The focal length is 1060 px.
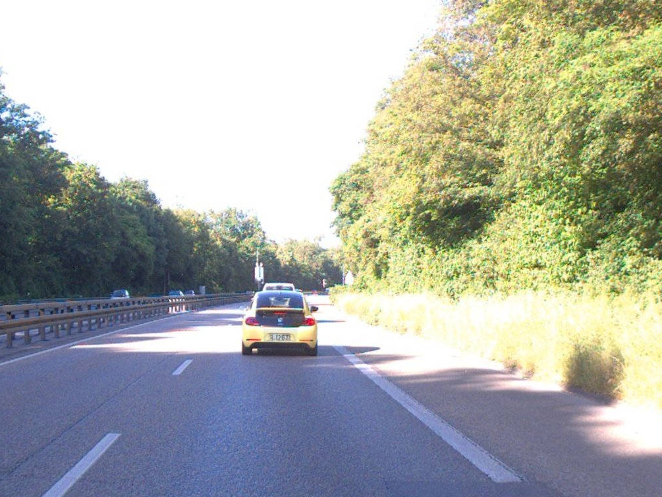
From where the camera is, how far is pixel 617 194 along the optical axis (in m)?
28.4

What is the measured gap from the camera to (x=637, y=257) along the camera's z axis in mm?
26002

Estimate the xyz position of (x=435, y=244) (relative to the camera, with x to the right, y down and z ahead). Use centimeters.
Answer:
(488, -14, 5020)

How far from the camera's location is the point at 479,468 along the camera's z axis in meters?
9.28

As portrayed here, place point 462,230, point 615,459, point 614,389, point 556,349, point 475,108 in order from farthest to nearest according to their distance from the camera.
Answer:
point 462,230
point 475,108
point 556,349
point 614,389
point 615,459

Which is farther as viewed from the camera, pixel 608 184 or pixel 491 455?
pixel 608 184

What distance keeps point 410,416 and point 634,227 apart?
1463 centimetres

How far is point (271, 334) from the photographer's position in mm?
23456

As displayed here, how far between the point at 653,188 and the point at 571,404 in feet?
39.4

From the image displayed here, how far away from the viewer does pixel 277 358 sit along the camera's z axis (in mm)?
23061

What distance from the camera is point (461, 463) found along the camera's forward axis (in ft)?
31.4

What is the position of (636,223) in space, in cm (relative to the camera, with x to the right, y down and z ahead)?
(736, -57, 2599)

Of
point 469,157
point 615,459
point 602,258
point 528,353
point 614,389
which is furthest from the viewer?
point 469,157

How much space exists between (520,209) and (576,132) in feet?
38.9

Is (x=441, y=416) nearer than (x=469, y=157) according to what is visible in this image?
Yes

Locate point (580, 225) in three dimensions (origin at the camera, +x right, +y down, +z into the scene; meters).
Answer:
(6.99, -0.60, 30.18)

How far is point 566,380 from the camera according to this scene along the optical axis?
18129 mm

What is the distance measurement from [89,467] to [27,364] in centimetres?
1180

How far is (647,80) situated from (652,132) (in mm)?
1906

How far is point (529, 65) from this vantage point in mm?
28635

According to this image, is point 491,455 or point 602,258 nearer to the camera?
point 491,455

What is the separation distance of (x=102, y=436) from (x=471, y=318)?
18.7m

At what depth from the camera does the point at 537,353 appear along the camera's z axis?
65.6ft
